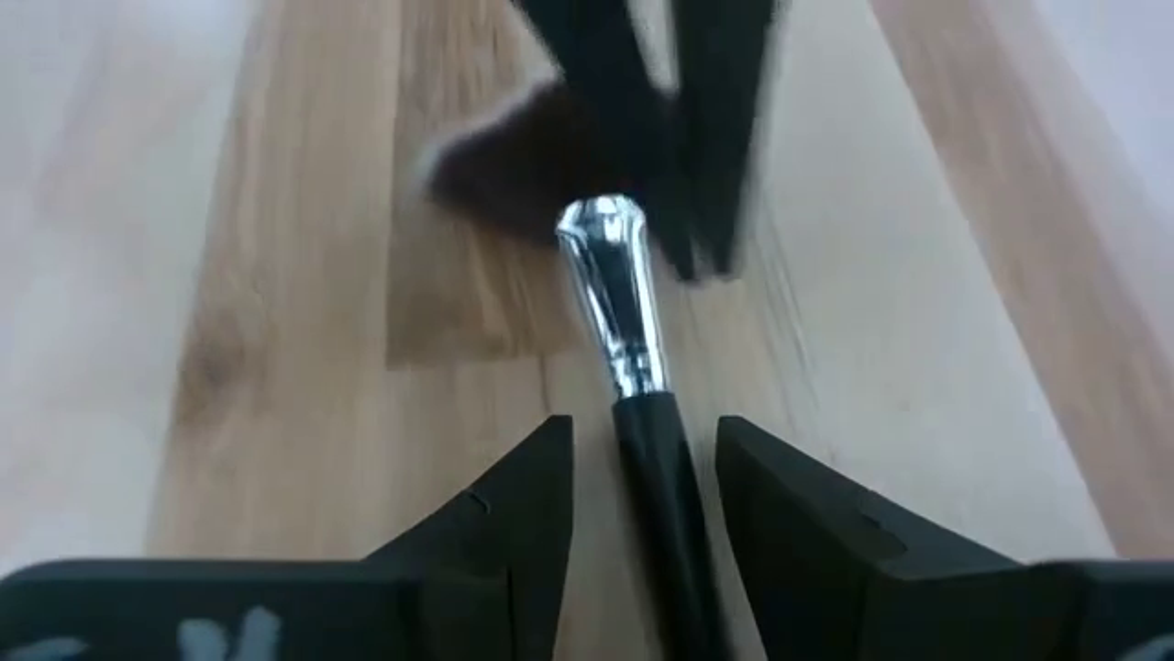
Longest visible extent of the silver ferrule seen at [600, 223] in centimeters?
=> 3.9 centimetres
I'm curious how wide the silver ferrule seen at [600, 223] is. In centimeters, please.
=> 1.5 centimetres
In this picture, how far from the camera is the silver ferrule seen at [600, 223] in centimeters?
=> 11.6 centimetres
